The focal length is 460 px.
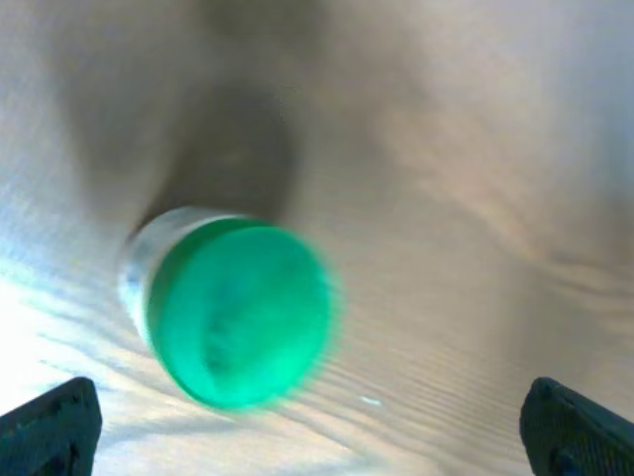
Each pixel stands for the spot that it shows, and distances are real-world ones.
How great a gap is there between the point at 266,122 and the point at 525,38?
0.706 feet

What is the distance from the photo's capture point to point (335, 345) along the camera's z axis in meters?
0.28

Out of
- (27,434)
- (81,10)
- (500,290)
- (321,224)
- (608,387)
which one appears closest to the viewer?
(27,434)

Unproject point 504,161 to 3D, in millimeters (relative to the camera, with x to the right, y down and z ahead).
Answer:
(138, -56, 339)

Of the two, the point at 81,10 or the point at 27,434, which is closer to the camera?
the point at 27,434

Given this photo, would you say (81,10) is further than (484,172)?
No

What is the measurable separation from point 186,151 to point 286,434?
0.17 meters

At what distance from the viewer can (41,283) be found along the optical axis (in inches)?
7.59

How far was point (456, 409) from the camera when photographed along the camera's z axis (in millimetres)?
354

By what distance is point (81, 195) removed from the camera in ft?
0.64

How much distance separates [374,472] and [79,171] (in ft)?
0.89

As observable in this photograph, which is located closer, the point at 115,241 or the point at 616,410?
the point at 115,241

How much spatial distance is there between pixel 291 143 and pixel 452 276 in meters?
0.16

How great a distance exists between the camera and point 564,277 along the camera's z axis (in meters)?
0.41

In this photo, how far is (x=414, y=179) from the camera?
0.29 meters

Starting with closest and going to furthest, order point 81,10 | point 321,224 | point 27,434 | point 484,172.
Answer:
1. point 27,434
2. point 81,10
3. point 321,224
4. point 484,172

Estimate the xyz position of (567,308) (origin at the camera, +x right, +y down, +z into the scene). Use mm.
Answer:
(228, 64, 416)

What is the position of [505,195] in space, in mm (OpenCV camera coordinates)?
(142, -32, 346)

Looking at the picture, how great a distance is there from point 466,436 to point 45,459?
0.35 metres

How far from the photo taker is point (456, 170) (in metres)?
0.31

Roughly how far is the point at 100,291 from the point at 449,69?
0.24 m

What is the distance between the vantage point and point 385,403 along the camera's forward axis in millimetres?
312

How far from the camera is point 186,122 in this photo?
21.5 centimetres
